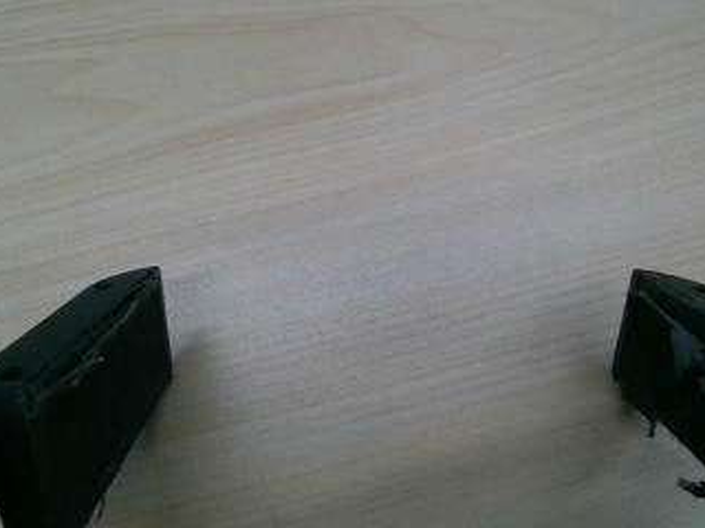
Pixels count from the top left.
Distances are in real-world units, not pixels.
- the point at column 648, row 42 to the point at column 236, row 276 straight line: 0.14 meters
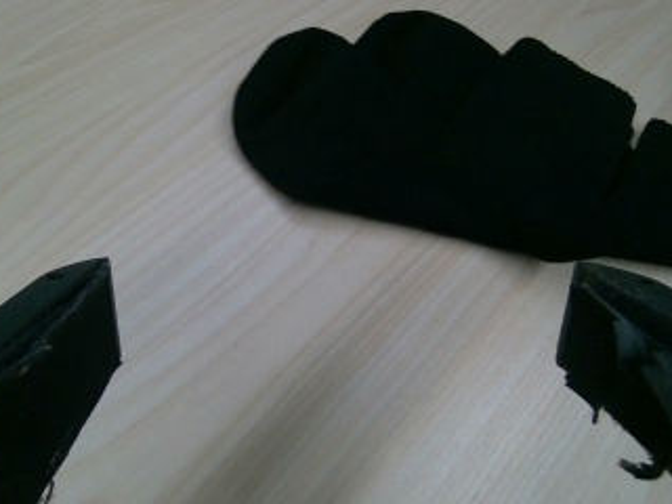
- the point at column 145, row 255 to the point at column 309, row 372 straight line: 0.08 meters
